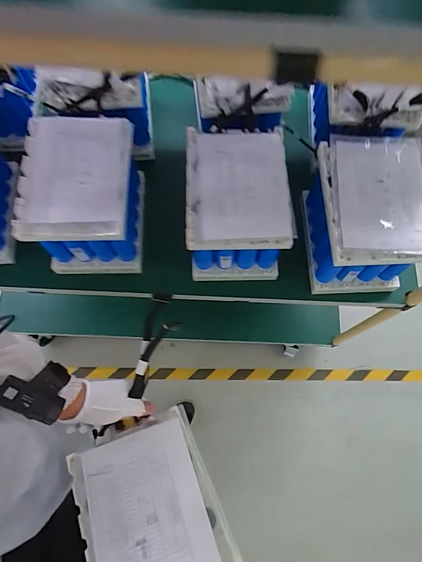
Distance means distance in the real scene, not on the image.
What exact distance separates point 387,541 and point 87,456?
1.235m

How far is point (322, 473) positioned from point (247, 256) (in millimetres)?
1120

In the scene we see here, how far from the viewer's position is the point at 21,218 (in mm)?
572

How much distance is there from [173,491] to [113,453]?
0.103 meters

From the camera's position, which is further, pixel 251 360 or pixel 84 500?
pixel 251 360

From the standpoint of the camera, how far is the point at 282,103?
68.7cm

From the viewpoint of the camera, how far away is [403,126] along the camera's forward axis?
2.232 ft

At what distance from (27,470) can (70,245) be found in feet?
1.232

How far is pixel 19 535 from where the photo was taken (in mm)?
435

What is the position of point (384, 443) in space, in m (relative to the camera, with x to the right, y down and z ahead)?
(0.732, 0.692, 1.271)

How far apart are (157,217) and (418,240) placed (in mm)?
543

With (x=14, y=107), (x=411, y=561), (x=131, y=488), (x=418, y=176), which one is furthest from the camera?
(x=411, y=561)

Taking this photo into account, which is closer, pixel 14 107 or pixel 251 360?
pixel 14 107

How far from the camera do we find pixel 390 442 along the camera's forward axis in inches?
50.02

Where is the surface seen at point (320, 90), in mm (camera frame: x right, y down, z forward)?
(269, -443, 833)

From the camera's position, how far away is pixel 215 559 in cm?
37.4

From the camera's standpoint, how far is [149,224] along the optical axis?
0.804 metres

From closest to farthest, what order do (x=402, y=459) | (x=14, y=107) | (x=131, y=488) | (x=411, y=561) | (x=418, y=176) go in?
1. (x=131, y=488)
2. (x=418, y=176)
3. (x=14, y=107)
4. (x=411, y=561)
5. (x=402, y=459)

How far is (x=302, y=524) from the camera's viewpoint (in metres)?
1.159

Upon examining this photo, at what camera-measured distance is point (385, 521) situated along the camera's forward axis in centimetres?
110.5

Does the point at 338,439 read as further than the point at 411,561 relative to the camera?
Yes

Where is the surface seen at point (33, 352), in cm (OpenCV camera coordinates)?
(-22.3, 9.7, 42.0)

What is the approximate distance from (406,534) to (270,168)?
133.7 centimetres
